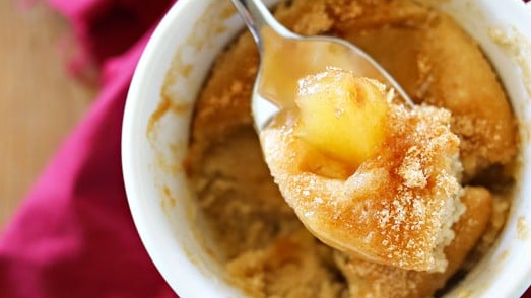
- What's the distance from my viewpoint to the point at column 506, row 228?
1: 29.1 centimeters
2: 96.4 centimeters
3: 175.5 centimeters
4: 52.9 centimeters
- 1
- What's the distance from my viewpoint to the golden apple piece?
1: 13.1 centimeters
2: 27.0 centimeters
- 2
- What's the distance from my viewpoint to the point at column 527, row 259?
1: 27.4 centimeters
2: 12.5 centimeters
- 1
